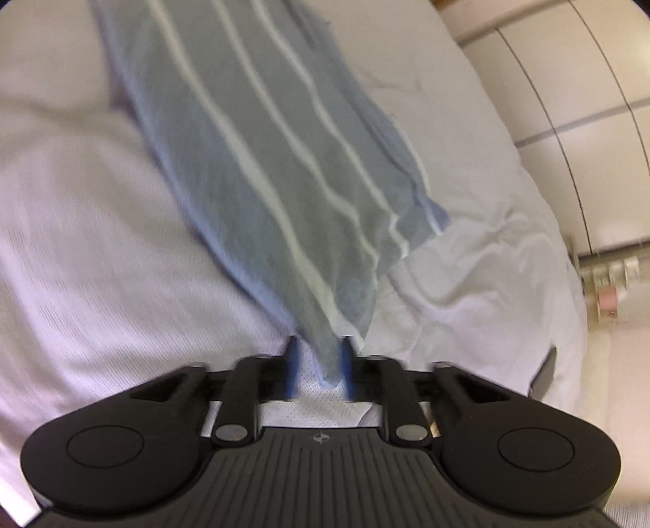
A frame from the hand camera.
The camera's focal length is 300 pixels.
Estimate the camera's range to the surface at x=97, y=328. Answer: 4.7 in
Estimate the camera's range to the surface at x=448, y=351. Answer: 12.3 in
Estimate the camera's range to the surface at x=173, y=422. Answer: 2.2 in
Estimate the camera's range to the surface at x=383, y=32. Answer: 14.5 in
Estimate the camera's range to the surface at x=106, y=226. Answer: 5.0 in
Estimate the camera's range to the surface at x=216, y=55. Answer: 6.3 in
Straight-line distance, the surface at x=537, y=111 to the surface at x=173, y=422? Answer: 83.3 in
